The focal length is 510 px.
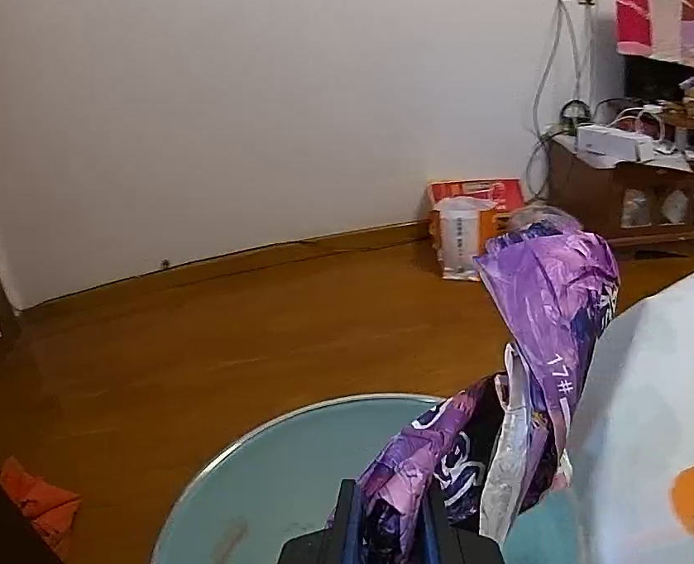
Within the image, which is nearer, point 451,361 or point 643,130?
point 451,361

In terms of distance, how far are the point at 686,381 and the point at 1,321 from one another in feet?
7.50

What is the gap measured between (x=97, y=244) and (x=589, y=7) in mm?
2222

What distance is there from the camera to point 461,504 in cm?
11.6

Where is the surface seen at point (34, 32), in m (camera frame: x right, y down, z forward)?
(-1.194, -1.009, 1.516)

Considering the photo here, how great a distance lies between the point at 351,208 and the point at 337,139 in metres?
0.29

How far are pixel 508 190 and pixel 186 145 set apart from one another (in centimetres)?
121.3

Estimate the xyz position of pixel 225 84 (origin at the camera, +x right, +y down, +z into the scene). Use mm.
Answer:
(-450, -738, 1752)

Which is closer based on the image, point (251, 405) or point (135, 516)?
point (135, 516)

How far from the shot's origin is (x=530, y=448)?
127mm

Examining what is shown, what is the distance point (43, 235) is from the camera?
1884 millimetres

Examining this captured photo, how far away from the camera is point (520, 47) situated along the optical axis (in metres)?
1.78

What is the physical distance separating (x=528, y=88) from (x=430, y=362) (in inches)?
48.32

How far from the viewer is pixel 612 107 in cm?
183.0

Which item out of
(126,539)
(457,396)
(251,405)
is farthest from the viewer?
(251,405)

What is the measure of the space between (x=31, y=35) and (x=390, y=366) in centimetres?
181.3

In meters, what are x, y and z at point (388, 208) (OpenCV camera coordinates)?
(0.162, -0.297, 2.040)

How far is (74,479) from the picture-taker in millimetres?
1102

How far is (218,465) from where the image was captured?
277mm

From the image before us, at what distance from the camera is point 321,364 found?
1417 millimetres

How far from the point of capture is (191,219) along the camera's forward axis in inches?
77.37

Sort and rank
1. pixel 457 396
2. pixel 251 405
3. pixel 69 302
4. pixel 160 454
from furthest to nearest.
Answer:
pixel 69 302, pixel 251 405, pixel 160 454, pixel 457 396

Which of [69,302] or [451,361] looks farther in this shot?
[69,302]
